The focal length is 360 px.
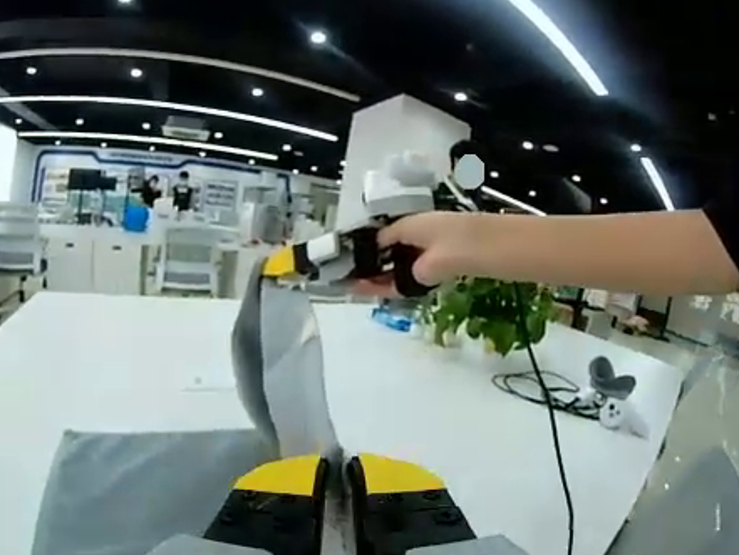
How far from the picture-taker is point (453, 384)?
0.770 meters

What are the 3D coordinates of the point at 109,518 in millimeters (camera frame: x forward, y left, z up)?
(216, 254, -235)

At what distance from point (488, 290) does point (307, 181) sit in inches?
222.54

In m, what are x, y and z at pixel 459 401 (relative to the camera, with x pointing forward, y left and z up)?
(0.683, -0.187, -0.252)

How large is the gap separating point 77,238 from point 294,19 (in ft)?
8.568

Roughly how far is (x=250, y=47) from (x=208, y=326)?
343.8 centimetres

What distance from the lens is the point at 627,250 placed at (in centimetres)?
20.7

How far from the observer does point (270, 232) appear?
3.653m

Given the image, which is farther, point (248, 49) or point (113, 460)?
point (248, 49)

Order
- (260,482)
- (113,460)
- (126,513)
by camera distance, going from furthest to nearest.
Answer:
(113,460) > (126,513) > (260,482)

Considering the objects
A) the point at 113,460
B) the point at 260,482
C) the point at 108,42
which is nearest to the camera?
the point at 260,482

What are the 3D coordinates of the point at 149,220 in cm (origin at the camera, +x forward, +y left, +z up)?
(289.9, 207.8, 56.8)

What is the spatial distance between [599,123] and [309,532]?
4570mm

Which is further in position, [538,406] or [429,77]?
[429,77]

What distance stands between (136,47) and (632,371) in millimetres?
4848

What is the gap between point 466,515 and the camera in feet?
1.145

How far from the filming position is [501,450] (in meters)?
0.511

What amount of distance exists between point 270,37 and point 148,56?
1.504m

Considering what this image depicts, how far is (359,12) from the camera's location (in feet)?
8.038

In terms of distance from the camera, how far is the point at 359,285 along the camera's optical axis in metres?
0.359

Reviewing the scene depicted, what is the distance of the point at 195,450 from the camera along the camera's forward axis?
0.375m

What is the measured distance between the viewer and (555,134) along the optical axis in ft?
12.747

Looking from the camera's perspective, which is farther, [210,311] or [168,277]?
[168,277]
